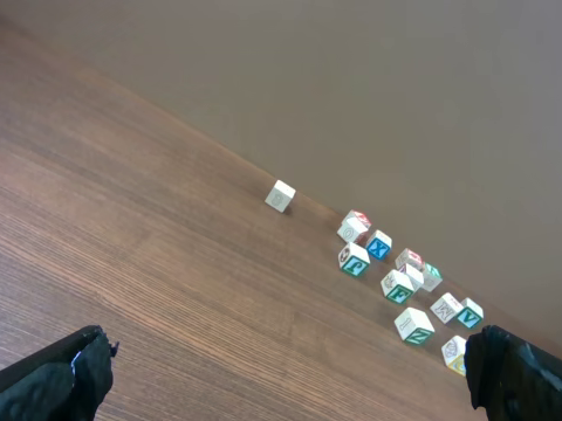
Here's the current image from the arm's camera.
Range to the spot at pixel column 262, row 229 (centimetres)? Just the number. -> 48.1
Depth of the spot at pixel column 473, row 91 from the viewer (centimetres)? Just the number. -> 54.4
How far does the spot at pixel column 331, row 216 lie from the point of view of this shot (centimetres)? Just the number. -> 62.4
